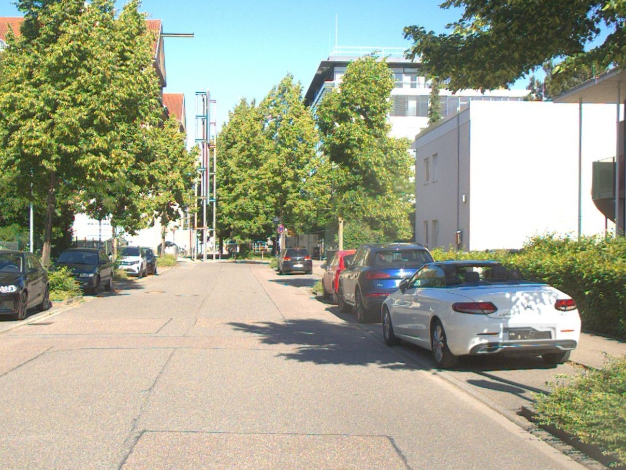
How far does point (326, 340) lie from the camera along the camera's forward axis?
14.8m

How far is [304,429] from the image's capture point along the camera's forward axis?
723 cm

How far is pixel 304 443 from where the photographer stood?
679 centimetres

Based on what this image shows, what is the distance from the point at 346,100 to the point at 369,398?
20.8 m

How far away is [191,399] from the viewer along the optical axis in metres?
8.61

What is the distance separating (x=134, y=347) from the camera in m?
13.1

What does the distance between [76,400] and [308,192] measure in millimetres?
52419

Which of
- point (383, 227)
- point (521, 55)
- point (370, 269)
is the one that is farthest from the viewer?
point (383, 227)

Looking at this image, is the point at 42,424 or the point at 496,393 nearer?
the point at 42,424

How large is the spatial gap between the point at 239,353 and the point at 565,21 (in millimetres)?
6978

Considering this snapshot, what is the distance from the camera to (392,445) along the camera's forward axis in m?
6.83

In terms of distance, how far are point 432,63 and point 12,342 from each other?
9.38 m

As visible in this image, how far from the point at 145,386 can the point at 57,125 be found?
12.3 meters

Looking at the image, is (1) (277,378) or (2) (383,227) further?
(2) (383,227)

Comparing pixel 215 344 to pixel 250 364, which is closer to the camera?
pixel 250 364

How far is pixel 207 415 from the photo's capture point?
25.8 feet

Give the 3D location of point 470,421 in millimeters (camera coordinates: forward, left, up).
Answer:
(7907, -1473, -1664)

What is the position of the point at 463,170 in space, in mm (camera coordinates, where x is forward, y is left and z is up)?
(43091, -7633, 3138)

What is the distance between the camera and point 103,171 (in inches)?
842

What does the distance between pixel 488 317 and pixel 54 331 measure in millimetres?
9019

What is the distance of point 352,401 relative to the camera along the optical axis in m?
8.81

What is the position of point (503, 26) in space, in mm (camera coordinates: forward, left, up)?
(7442, -1654, 1738)

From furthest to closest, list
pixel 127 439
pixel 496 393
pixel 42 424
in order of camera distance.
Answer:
pixel 496 393 → pixel 42 424 → pixel 127 439
